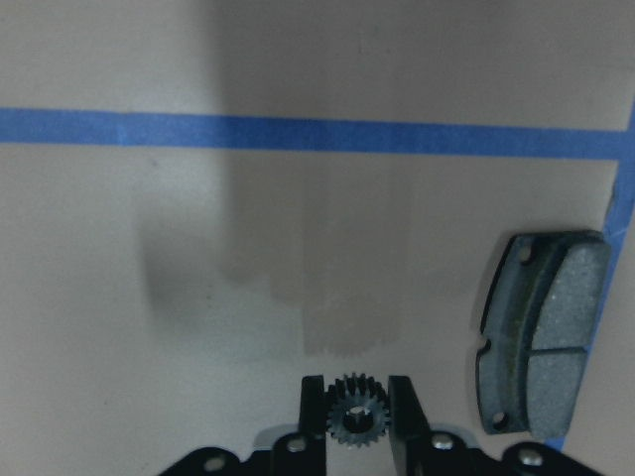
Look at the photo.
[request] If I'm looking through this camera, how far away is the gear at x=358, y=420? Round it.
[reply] 15 centimetres
